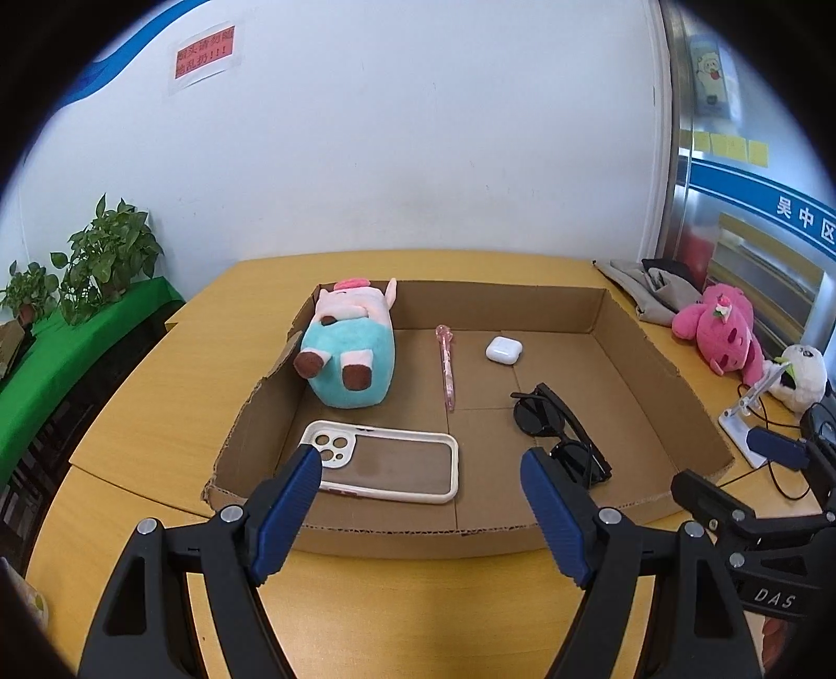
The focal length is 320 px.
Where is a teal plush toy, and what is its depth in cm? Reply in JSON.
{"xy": [346, 352], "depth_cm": 28.9}
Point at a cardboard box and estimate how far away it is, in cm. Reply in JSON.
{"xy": [651, 428], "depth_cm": 31.5}
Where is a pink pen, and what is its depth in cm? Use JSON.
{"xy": [445, 338], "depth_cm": 44.6}
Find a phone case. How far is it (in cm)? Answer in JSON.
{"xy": [398, 465], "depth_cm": 28.8}
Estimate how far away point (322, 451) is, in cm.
29.5
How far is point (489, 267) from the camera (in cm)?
75.5
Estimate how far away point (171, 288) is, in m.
0.893
